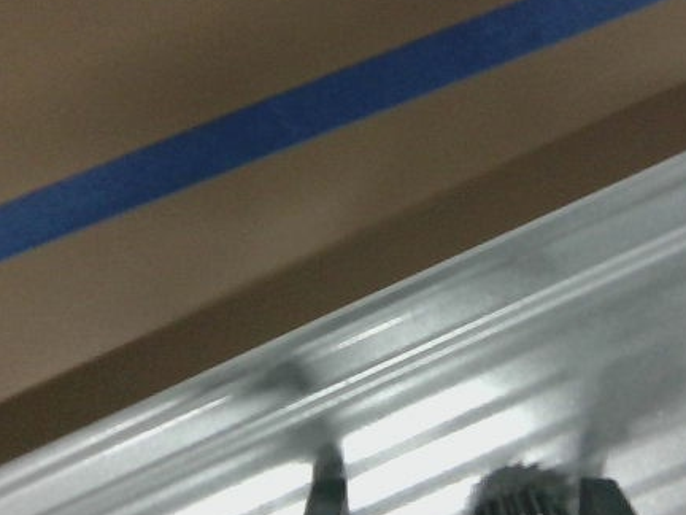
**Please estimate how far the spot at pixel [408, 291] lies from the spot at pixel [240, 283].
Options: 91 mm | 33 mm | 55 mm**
33 mm

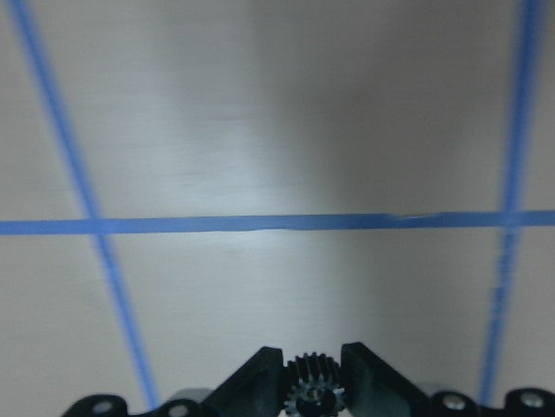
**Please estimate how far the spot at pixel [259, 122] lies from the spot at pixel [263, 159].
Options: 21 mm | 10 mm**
21 mm

